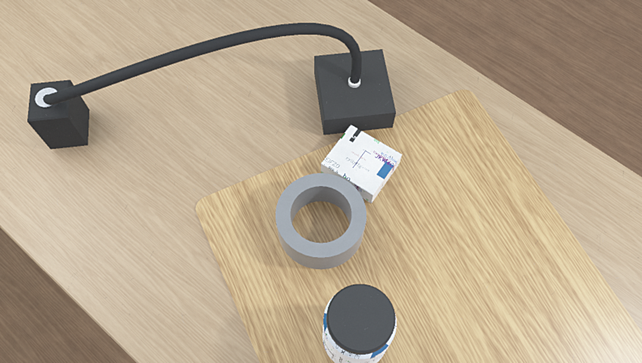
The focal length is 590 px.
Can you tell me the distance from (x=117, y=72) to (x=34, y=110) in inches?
6.82

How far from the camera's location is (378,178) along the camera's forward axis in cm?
77.6

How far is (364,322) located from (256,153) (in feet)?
1.021

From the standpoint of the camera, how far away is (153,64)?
65.7cm

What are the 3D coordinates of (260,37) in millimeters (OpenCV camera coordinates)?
(-69, -164, 677)

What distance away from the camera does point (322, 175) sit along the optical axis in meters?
0.756

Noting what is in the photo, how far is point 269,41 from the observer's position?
90.9cm

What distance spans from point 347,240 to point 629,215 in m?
0.386

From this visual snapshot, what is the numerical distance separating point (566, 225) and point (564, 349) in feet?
0.529

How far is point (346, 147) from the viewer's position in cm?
79.6

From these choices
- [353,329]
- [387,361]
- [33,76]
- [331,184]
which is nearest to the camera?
[353,329]

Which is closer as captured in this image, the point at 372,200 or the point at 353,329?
the point at 353,329

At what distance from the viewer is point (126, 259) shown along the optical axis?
2.488 ft

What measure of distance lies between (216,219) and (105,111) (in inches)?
9.45

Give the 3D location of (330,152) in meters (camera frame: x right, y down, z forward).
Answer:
(0.013, -0.039, 0.792)

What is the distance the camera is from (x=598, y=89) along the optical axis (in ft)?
6.406

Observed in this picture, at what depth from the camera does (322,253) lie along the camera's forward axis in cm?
71.1

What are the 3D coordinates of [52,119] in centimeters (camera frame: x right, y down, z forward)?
(-34.3, -7.9, 75.8)

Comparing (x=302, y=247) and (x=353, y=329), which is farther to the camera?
(x=302, y=247)

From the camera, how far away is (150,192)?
79.9 centimetres

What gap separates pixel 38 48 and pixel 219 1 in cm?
28.3

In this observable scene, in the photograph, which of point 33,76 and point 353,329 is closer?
point 353,329

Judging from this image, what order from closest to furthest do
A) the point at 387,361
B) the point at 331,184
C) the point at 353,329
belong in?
the point at 353,329 → the point at 387,361 → the point at 331,184
